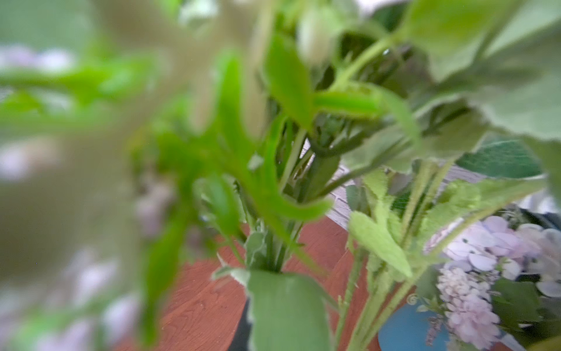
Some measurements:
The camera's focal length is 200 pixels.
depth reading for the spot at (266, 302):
61 millimetres
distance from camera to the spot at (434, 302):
229 millimetres
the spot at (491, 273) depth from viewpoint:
199 millimetres
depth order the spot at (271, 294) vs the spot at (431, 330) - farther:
the spot at (431, 330)
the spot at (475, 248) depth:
211 millimetres
